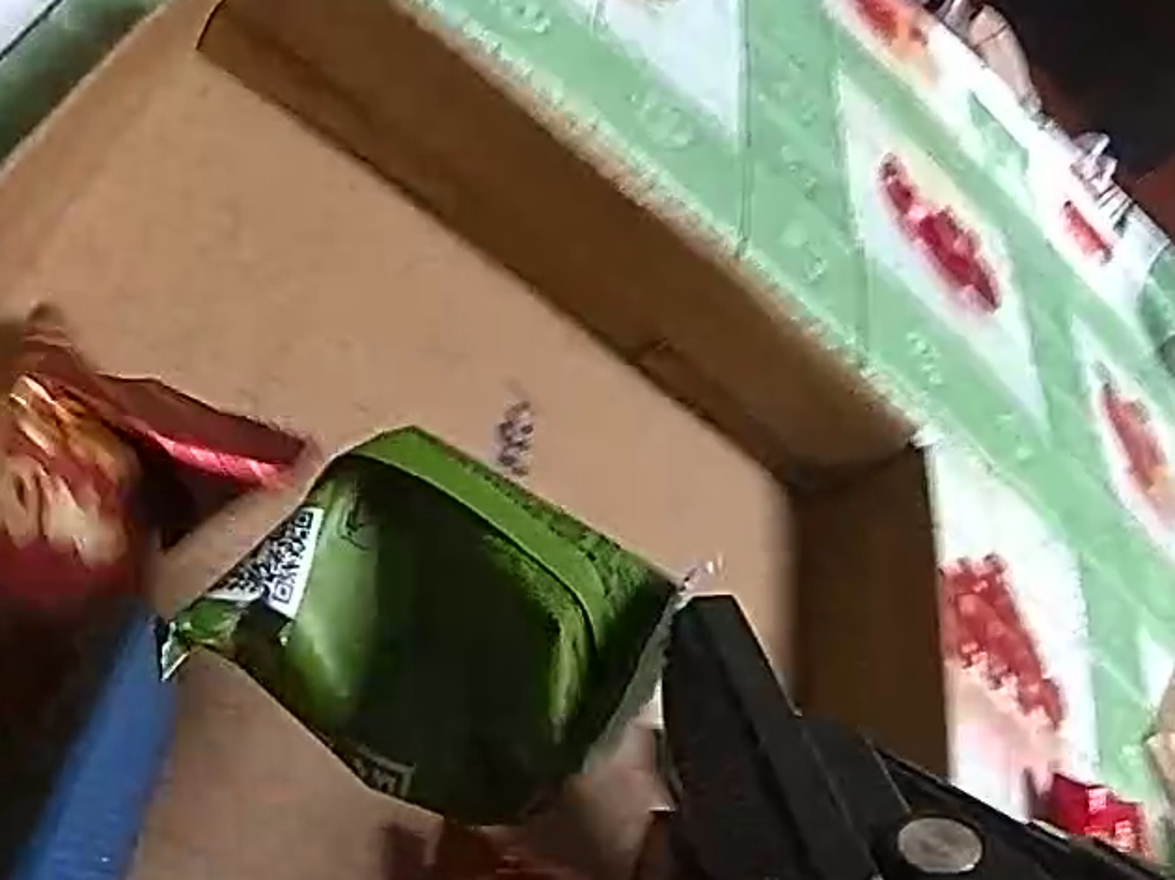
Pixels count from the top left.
Question: Is the width of the green sachet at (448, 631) shorter than 90 mm? Return JSON.
Answer: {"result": true}

Question: Is the plain brown cardboard tray at (291, 209) supposed to come closer to the camera or go farther from the camera to get to the green sachet? Return JSON.
Answer: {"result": "closer"}

Question: To head to the plain brown cardboard tray at (291, 209), should the green sachet move down or up in the image? Return JSON.
Answer: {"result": "up"}

Question: In which direction, left or right, would the plain brown cardboard tray at (291, 209) need to slide to be horizontally centred in this wrist-camera image? Return JSON.
Answer: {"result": "right"}

